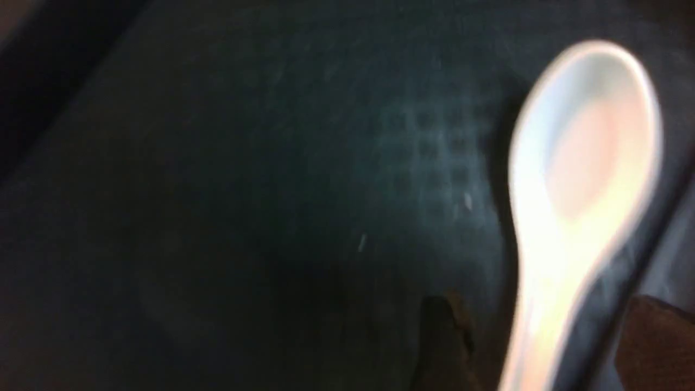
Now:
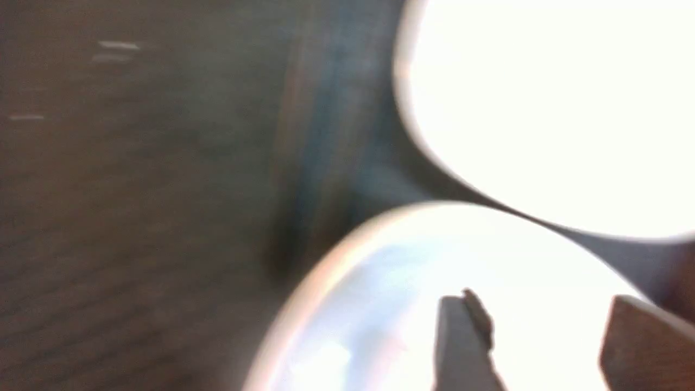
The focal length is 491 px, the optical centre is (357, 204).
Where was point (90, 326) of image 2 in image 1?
out of view
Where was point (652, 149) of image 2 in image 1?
out of view
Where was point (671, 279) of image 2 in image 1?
out of view
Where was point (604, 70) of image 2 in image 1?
out of view
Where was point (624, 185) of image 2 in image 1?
out of view
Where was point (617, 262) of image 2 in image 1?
out of view
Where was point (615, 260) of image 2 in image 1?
out of view
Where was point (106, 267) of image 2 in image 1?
out of view
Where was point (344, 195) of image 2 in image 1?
out of view
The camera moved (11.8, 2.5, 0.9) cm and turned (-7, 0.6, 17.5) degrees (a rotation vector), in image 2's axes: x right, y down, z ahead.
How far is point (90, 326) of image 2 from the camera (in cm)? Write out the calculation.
Same point in image 1: out of view, so can't triangulate
Depth by eye ≈ 19.3 cm
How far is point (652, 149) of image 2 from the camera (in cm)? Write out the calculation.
Same point in image 1: out of view, so can't triangulate
Depth by eye ≈ 17.8 cm
